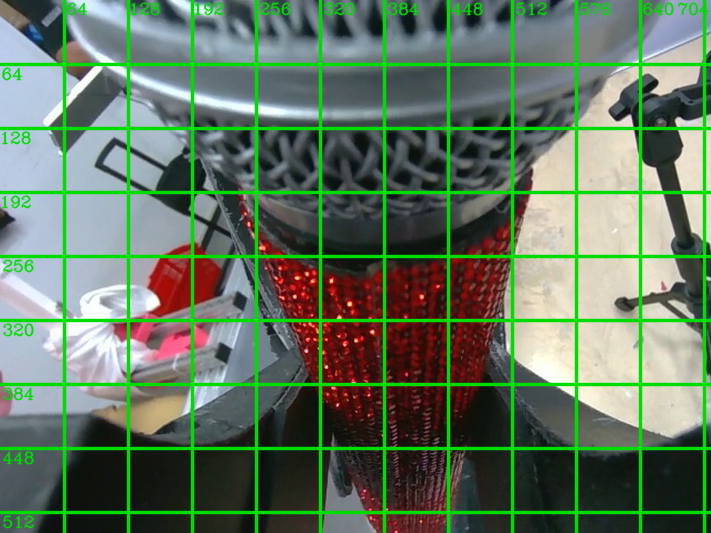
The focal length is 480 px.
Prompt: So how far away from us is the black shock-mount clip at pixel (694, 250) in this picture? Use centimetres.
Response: 30.3 cm.

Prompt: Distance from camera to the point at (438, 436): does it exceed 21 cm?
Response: No.

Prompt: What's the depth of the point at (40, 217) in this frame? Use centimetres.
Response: 236.7 cm.

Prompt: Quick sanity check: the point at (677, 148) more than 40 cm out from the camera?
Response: No.

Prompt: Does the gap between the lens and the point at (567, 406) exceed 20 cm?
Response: No.

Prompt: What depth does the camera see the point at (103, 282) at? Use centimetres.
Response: 256.0 cm.

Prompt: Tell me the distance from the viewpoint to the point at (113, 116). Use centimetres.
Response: 276.3 cm.

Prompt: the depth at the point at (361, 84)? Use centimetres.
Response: 4.3 cm.

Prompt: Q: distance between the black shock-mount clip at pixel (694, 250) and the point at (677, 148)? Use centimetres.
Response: 9.8 cm.

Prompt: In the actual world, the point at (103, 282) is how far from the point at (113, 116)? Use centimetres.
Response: 92.2 cm.

